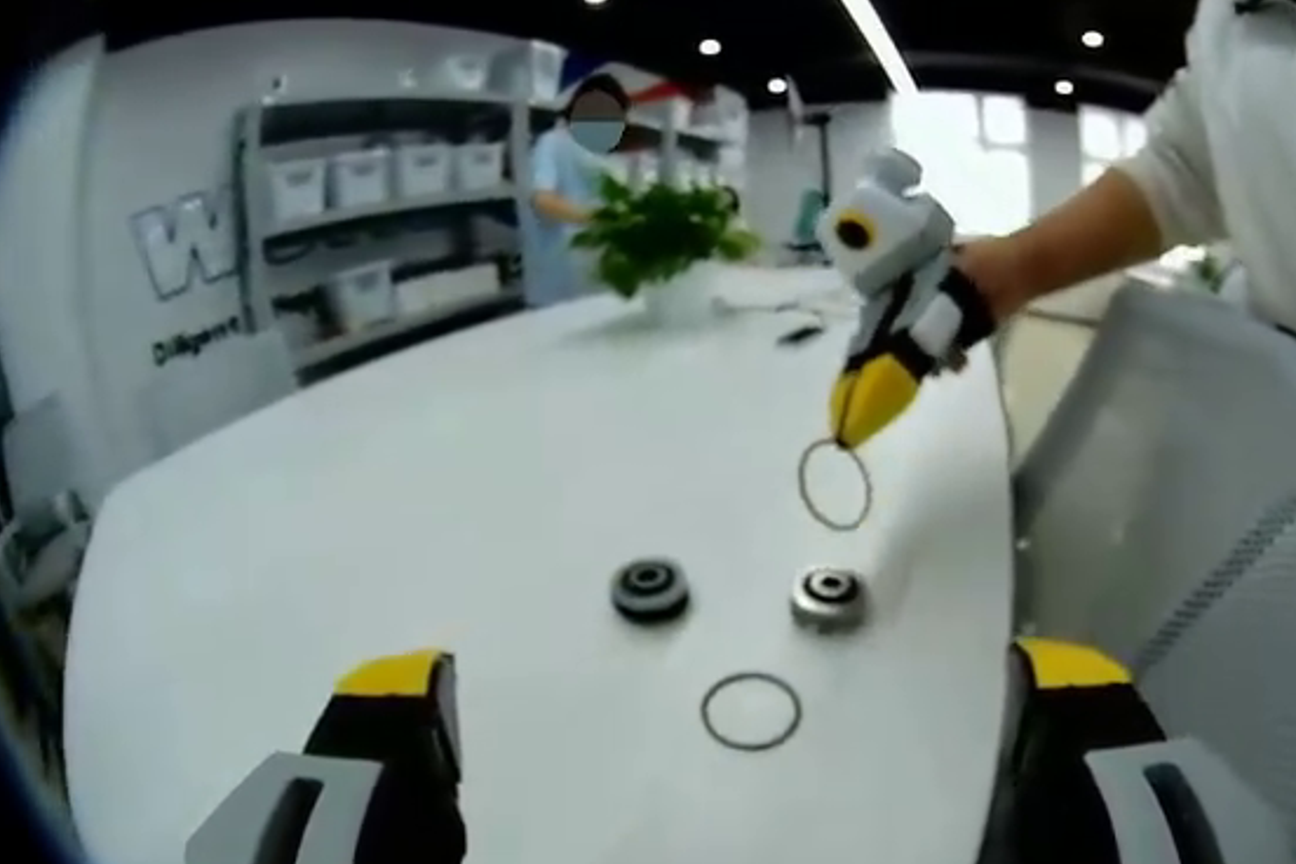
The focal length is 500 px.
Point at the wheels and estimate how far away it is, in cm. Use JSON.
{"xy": [651, 588], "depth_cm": 25.2}
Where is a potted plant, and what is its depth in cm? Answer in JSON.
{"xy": [665, 233], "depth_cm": 86.9}
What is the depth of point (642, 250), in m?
0.883
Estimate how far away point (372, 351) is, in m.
2.169
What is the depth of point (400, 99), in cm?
154.3
